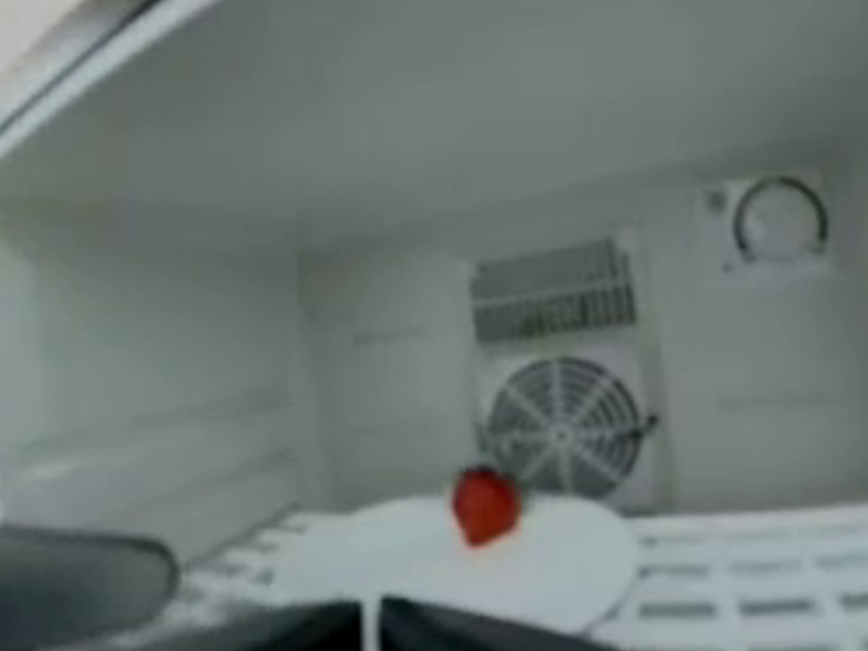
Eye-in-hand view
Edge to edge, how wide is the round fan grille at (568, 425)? Approx. 0.080 m.
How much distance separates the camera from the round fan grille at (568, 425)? Approx. 0.258 m.
